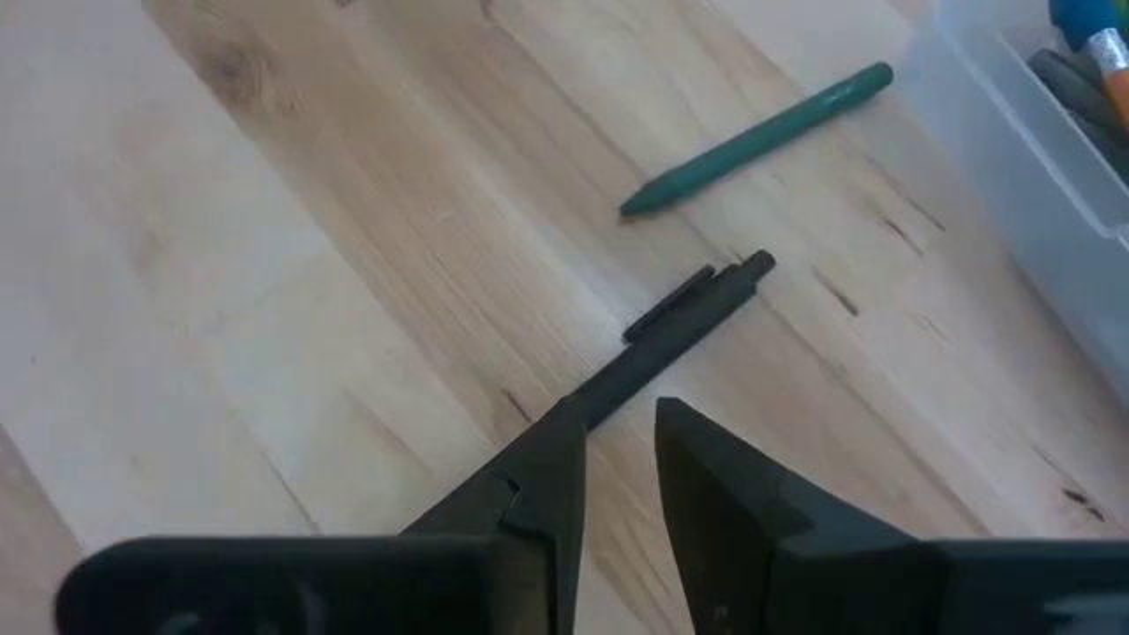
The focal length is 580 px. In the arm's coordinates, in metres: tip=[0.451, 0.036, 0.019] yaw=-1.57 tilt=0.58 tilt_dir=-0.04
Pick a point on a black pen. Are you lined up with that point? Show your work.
Black pen: pixel (680, 327)
Going straight down, the gripper lands at: (604, 427)
Gap right in the picture ≈ 0.019 m
Gap up in the picture ≈ 0.025 m
Picture right, in the arm's axes = (cos(yaw), sin(yaw)) = (cos(-1.57), sin(-1.57)) = (0.001, -1.000)
Picture up, in the arm's axes = (-sin(yaw), cos(yaw)) = (1.000, 0.001)
Move = gap right * picture right + gap up * picture up = 0.019 * (0.001, -1.000) + 0.025 * (1.000, 0.001) = (0.025, -0.019) m
New position = tip + move = (0.451, 0.036) + (0.025, -0.019) = (0.476, 0.017) m
Length of the move = sqrt(0.025^2 + (-0.019)^2) = 0.031 m
Lined up (within 0.02 m)? 0.031 >= 0.02, so no
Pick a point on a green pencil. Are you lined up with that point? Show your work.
Green pencil: pixel (759, 133)
Going straight down, the gripper lands at: (604, 427)
Gap right in the picture ≈ 0.045 m
Gap up in the picture ≈ 0.081 m
Picture right, in the arm's axes = (cos(yaw), sin(yaw)) = (cos(-1.57), sin(-1.57)) = (0.001, -1.000)
Picture up, in the arm's axes = (-sin(yaw), cos(yaw)) = (1.000, 0.001)
Move = gap right * picture right + gap up * picture up = 0.045 * (0.001, -1.000) + 0.081 * (1.000, 0.001) = (0.081, -0.045) m
New position = tip + move = (0.451, 0.036) + (0.081, -0.045) = (0.532, -0.009) m
Length of the move = sqrt(0.081^2 + (-0.045)^2) = 0.093 m
Lined up (within 0.02 m)? 0.093 >= 0.02, so no
